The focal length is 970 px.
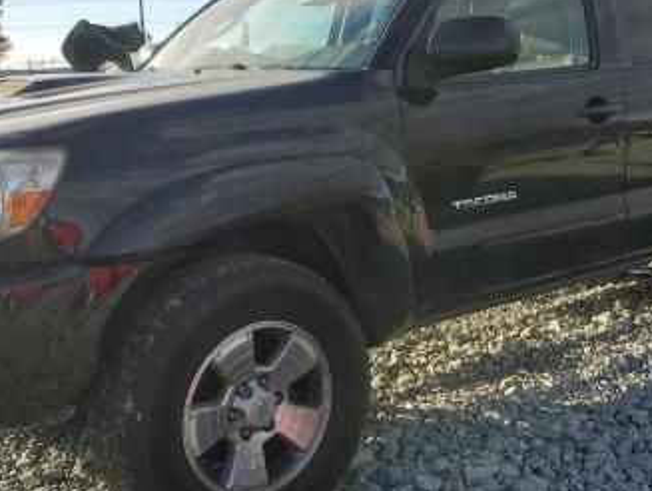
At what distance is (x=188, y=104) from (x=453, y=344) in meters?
2.27

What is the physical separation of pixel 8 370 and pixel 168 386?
0.41 meters

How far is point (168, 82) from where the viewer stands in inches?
131

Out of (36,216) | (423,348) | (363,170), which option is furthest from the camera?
(423,348)

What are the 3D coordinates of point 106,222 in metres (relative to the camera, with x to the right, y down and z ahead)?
(-0.59, -0.06, 2.64)

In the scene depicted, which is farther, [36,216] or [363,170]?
[363,170]

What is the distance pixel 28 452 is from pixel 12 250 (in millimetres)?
1291

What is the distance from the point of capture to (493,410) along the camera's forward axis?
12.4 feet

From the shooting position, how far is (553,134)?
11.9 feet

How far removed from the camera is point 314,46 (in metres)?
3.55

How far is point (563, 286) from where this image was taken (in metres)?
3.86

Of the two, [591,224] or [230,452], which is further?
[591,224]

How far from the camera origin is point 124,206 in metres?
2.67

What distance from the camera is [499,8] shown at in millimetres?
3739

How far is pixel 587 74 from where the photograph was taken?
379 centimetres

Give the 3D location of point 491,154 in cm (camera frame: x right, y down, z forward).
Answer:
(59, -32, 343)

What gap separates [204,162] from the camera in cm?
280

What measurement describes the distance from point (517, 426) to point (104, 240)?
1781 mm

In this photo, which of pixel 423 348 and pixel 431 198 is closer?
pixel 431 198

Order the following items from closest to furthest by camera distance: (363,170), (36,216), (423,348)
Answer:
(36,216) < (363,170) < (423,348)

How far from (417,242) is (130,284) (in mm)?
1018

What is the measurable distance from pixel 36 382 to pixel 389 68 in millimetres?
1492

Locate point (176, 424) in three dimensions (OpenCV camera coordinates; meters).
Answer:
(-0.41, 0.49, 2.70)
